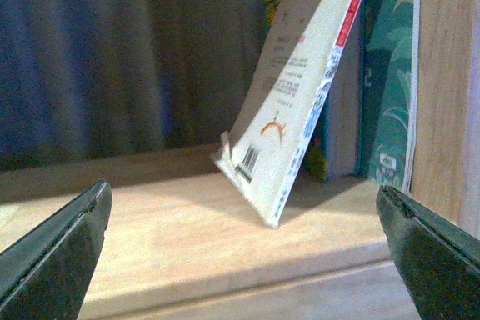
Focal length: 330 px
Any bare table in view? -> No
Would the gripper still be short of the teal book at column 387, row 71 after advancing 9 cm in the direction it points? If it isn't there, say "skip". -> Yes
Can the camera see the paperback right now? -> Yes
